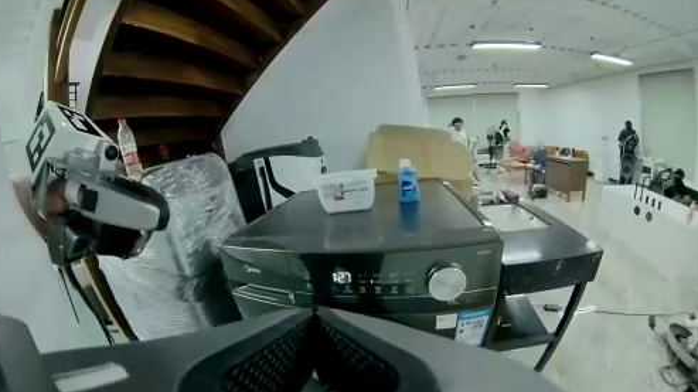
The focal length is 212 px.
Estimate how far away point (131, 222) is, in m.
0.147
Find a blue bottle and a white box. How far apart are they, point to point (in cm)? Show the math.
Blue bottle: at (407, 185), depth ≈ 54.2 cm
White box: at (347, 190), depth ≈ 54.1 cm
Difference across the image ≈ 16.2 cm
Depth difference = 54.2 - 54.1 = 0.1 cm
Distance = sqrt(difference across the image^2 + depth difference^2) = sqrt(16.2^2 + 0.1^2) = 16.2 cm
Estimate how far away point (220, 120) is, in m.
1.903
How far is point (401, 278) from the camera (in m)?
0.342
